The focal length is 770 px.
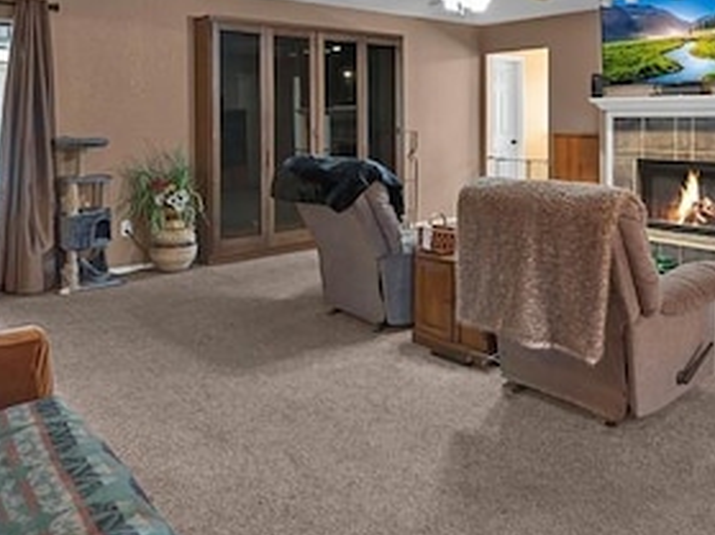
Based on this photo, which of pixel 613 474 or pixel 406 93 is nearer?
pixel 613 474

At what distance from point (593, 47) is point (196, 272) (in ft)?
15.1

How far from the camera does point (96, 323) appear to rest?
16.3 ft

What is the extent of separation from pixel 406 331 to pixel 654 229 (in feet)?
11.4

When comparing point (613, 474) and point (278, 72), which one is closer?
point (613, 474)

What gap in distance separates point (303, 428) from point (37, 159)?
3710 mm

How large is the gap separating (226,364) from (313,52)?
13.9 ft

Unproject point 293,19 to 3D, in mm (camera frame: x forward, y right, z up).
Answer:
(7305, -605, 2404)

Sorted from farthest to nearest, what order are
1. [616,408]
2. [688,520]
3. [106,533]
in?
1. [616,408]
2. [688,520]
3. [106,533]

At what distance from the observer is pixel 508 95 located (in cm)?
969

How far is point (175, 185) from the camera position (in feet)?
21.5

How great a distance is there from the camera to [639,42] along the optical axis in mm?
6585

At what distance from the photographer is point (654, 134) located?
6679 mm

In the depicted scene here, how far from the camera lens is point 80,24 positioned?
6.15m

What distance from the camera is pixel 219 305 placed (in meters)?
5.35

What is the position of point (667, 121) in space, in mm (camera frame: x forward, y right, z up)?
(6561, 2734, 1288)

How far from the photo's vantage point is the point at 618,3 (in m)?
6.62

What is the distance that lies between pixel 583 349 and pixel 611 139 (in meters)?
4.60

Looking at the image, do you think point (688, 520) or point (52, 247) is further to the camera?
point (52, 247)

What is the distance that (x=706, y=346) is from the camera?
3478mm

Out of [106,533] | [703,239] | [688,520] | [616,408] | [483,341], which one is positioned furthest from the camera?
[703,239]

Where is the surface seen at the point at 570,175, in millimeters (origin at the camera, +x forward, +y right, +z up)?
(8031, 2273, 989)

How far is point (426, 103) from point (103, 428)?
6143 millimetres
